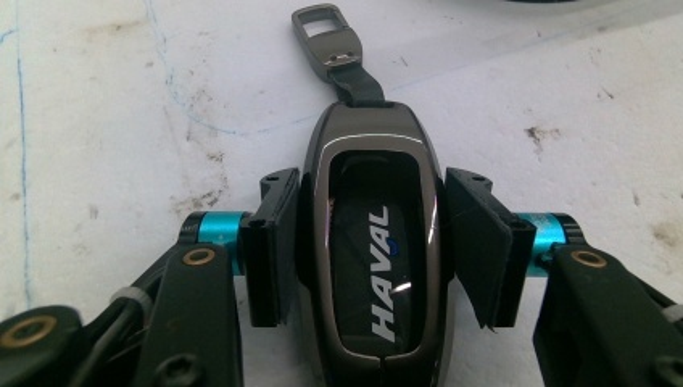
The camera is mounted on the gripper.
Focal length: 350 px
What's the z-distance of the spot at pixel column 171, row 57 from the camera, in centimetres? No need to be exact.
15 centimetres

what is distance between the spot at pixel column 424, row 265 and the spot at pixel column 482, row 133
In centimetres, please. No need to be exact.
7 centimetres

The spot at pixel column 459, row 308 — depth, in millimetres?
89 millimetres

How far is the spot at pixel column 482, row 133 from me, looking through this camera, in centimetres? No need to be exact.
13 centimetres

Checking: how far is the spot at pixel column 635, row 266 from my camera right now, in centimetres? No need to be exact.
11 centimetres

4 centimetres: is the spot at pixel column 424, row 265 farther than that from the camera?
yes

